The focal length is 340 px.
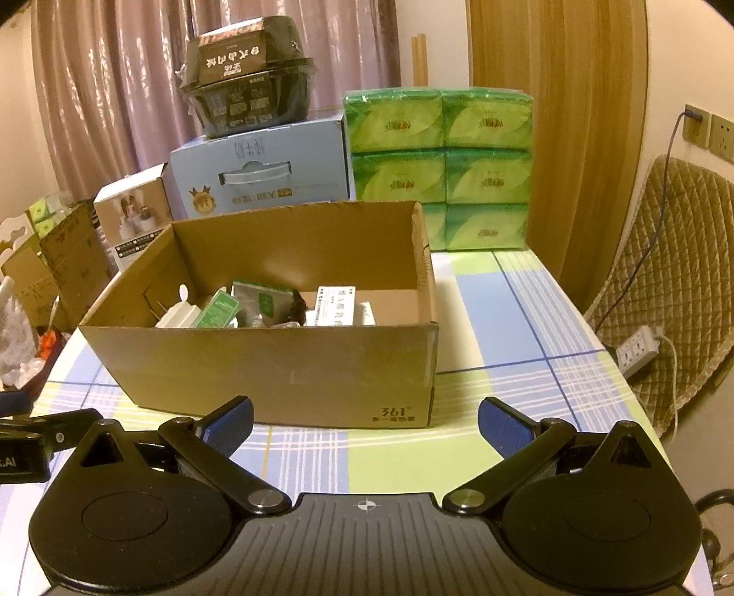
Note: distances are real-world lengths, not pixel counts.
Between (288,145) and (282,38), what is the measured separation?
0.538 ft

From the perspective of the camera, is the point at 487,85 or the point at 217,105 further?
the point at 487,85

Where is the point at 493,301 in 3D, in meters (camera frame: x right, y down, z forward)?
(0.165, -0.020, 0.426)

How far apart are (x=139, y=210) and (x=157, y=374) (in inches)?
13.31

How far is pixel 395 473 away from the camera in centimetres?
26.6

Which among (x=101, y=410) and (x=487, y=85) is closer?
(x=101, y=410)

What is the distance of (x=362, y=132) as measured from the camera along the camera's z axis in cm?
41.2

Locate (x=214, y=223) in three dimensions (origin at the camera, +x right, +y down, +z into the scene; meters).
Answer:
(-0.196, -0.119, 0.399)

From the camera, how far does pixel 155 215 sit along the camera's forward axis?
0.47 m

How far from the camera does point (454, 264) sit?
497 millimetres

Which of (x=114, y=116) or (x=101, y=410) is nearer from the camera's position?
(x=101, y=410)

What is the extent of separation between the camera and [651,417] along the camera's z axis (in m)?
0.56

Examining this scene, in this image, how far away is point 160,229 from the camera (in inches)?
19.31

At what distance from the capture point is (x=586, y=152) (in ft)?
2.01

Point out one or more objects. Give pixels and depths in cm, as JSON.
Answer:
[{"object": "box", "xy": [275, 372], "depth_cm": 25.3}]

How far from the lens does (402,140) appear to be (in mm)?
417

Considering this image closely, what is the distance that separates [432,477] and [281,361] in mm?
155

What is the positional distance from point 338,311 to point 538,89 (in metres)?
0.63
